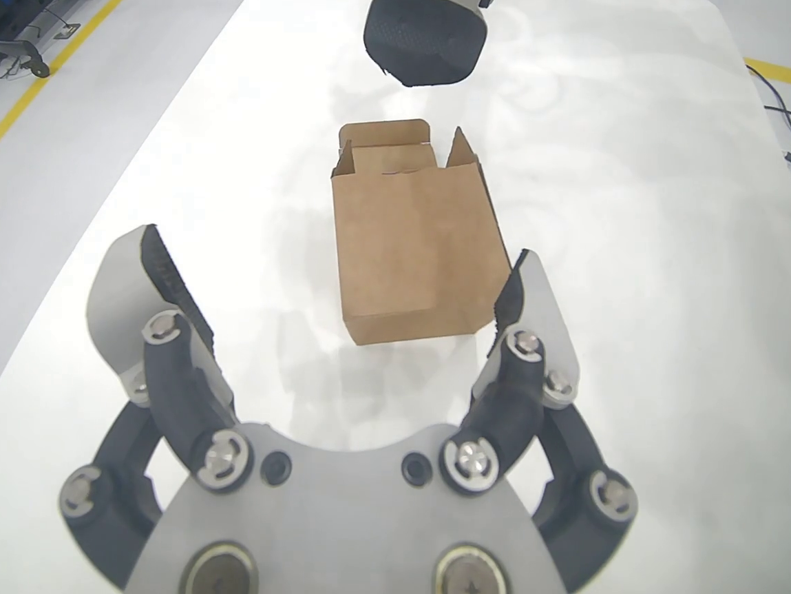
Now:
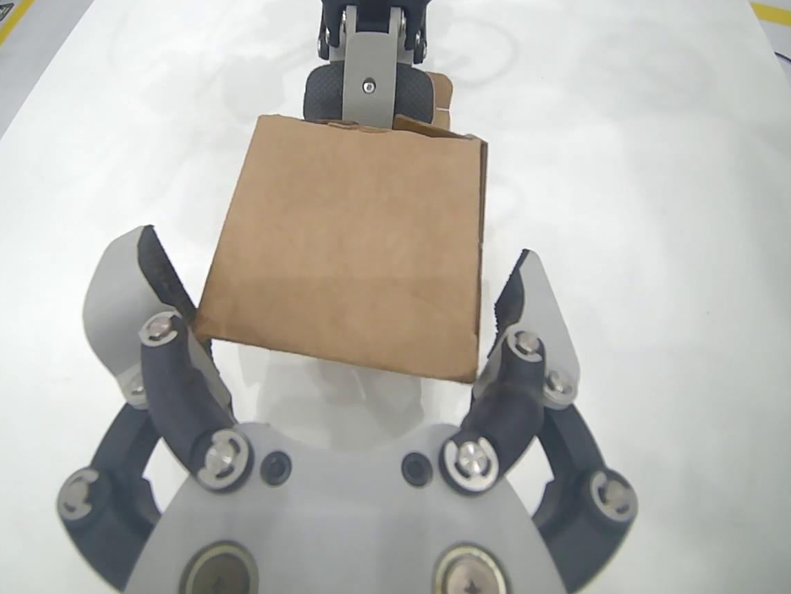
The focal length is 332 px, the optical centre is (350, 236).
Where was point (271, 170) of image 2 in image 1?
[388, 217]
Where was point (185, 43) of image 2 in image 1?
[283, 99]
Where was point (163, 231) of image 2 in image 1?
[269, 249]
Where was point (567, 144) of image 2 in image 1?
[590, 205]
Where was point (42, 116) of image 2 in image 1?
[165, 147]
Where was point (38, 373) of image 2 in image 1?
hidden
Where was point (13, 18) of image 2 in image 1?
[79, 38]
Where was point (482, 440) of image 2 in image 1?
on the gripper
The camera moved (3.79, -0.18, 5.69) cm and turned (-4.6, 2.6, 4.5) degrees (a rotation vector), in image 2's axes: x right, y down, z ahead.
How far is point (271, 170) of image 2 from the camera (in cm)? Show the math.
In image 1: (388, 217)
Lens distortion: small
With the camera's turn undone = (388, 217) rotated by (4.6, -2.6, -4.5) degrees = (370, 188)
Shift in x = 370 - 271 = 99 px
Pixels from centre = 370 - 350 = 20 px
Depth = (focal length * move right - pixels from centre * move ahead) / shift = (332 * 3.79 - 20 * 5.69) / 99 = (1258.28 - 113.8) / 99 = 1144.48 / 99 = 11.6 cm
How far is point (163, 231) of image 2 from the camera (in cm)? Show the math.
In image 1: (269, 249)
Lens distortion: small
With the camera's turn undone = (269, 249) rotated by (4.6, -2.6, -4.5) degrees = (253, 229)
Shift in x = 253 - 163 = 90 px
Pixels from centre = 253 - 350 = -97 px
Depth = (focal length * move right - pixels from centre * move ahead) / shift = (332 * 3.79 - (-97) * 5.69) / 90 = (1258.28 - (-551.93)) / 90 = 1810.21 / 90 = 20.1 cm
